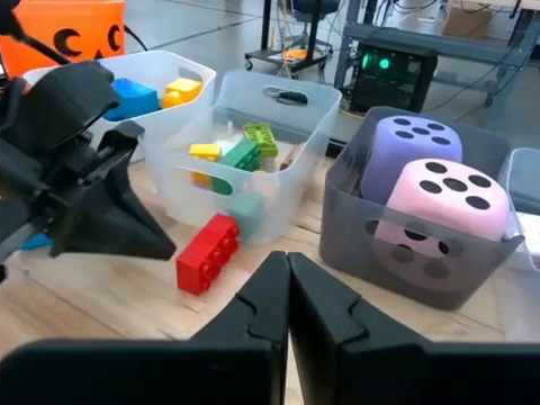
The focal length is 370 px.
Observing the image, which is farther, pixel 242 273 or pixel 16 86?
pixel 242 273

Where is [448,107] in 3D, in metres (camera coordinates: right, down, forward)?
(1.488, -0.795, 3.129)

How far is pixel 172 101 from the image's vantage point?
17.32 inches

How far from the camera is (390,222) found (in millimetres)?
273

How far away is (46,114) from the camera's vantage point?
209mm

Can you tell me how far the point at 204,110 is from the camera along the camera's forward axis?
0.454 m

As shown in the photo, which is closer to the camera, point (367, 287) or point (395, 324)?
point (395, 324)

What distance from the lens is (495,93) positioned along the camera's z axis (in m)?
3.023

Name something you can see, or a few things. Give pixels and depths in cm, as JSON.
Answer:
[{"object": "pink soft die", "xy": [447, 201], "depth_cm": 26.7}, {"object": "grey-tinted bin", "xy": [406, 269], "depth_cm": 28.8}, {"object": "purple soft die", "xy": [410, 149], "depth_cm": 33.8}]

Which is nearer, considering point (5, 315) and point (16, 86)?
point (16, 86)

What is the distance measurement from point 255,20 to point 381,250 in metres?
5.019

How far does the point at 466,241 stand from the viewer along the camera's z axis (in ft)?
0.844

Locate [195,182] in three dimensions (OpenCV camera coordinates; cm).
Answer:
(-6.8, -1.8, 33.3)

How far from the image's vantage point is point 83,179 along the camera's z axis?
247 mm

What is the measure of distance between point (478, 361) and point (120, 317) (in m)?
0.267

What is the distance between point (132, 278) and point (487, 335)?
277 mm

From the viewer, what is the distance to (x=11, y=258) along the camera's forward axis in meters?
0.293

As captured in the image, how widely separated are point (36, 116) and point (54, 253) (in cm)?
9.1
